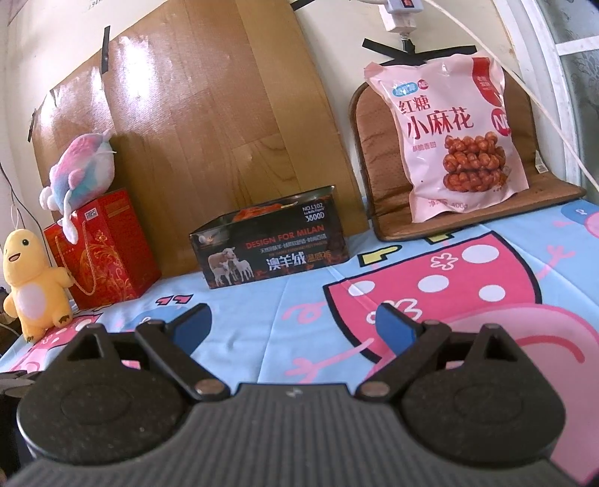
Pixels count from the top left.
(1) How far is the surface at (x=287, y=274) from where the picture was taken?
Solution: 0.343 m.
(2) Between the surface at (x=412, y=368) and the surface at (x=209, y=304), what's closest to the camera?
Solution: The surface at (x=412, y=368).
(3) If you measured straight from the surface at (x=473, y=357) to the surface at (x=287, y=274) with a ruler, what would you get?
Solution: 0.289 m.
